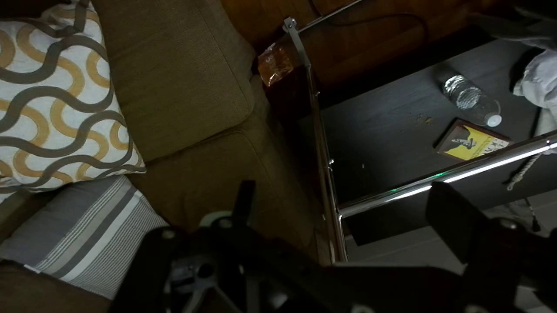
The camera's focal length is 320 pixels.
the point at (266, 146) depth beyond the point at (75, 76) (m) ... 0.225
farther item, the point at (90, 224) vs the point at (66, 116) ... point at (90, 224)
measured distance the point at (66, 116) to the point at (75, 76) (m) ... 0.098
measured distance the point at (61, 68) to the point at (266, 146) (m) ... 0.542
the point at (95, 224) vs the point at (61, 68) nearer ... point at (61, 68)
